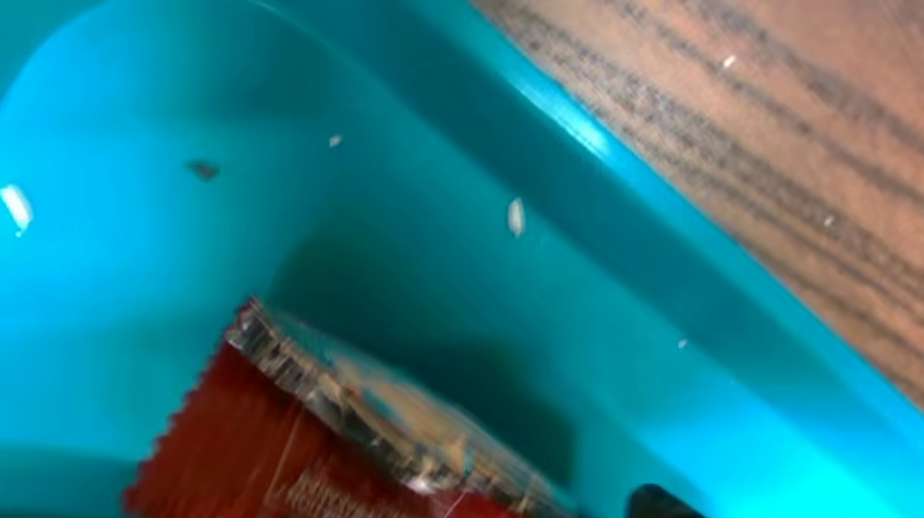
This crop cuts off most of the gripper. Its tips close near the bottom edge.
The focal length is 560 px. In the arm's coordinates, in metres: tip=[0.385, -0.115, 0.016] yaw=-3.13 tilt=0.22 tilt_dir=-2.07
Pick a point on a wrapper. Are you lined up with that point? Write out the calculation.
Wrapper: at (340, 484)
Going straight down, the gripper lands at: (436, 508)
Error right in the image: about -0.014 m
Error up in the image: about 0.016 m
Image right, in the arm's axes = (cos(yaw), sin(yaw)) = (cos(-3.13), sin(-3.13)) = (-1.000, -0.012)
Image up, in the arm's axes = (-sin(yaw), cos(yaw)) = (0.012, -1.000)
Move = error right * image right + error up * image up = -0.014 * (-1.000, -0.012) + 0.016 * (0.012, -1.000) = (0.014, -0.016) m
New position = tip + move = (0.385, -0.115) + (0.014, -0.016) = (0.399, -0.131) m
Length of the move = sqrt(0.014^2 + (-0.016)^2) = 0.021 m
Lined up (within 0.02 m)? 0.021 >= 0.02, so no
